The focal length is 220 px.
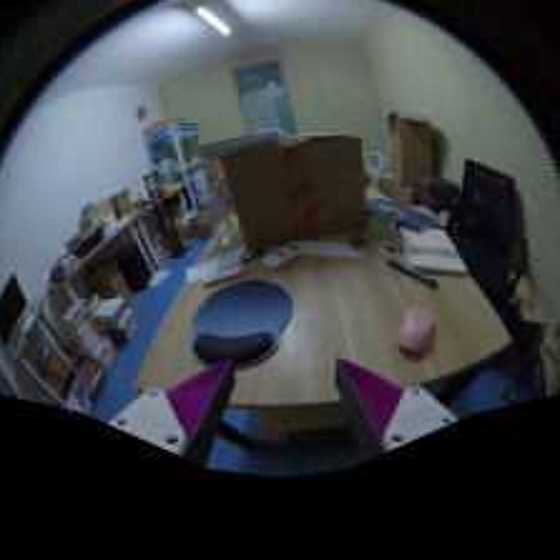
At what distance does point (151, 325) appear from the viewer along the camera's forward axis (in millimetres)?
1570

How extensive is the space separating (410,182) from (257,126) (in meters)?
2.68

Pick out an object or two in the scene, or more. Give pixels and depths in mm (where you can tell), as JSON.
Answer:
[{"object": "desk", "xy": [312, 312], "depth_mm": 439}, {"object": "dark monitor", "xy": [490, 209]}, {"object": "window", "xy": [264, 96]}]

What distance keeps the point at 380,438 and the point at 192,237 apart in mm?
3232

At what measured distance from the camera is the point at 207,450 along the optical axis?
7.6cm

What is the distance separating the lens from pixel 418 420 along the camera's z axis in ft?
0.21

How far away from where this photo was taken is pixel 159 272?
7.594 ft

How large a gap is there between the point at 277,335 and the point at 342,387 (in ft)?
0.92

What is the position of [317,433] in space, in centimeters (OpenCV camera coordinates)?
(16.6, 67.3, 77.9)

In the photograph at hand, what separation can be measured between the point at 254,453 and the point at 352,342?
79.8 cm

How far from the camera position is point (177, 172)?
2.98 meters

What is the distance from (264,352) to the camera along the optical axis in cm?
37.2

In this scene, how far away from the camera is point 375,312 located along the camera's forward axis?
1.322 ft

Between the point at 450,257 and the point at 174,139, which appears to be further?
the point at 174,139

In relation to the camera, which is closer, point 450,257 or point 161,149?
point 450,257

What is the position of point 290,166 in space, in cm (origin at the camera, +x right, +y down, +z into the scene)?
(2.8, -31.6, 55.9)

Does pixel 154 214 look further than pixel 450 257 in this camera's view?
Yes

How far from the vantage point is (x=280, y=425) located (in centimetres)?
48.2
